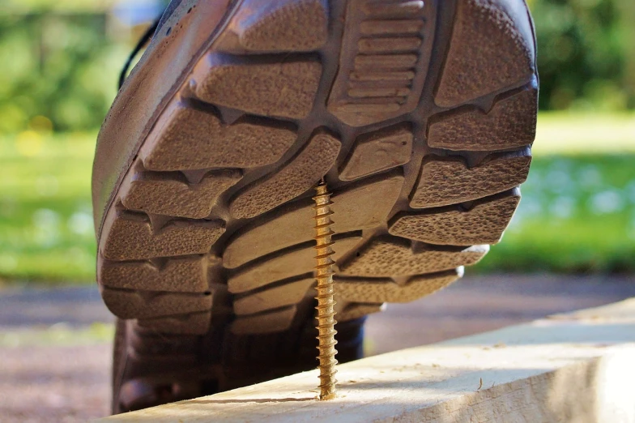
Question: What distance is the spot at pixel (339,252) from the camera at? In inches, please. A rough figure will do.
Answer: 12 in

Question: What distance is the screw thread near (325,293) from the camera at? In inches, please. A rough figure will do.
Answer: 12 in

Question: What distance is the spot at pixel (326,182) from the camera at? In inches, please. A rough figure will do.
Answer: 11 in

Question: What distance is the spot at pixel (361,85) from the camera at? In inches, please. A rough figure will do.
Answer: 10 in

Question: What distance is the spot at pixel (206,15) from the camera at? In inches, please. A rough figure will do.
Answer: 10 in

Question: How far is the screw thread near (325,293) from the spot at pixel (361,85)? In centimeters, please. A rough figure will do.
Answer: 6 cm

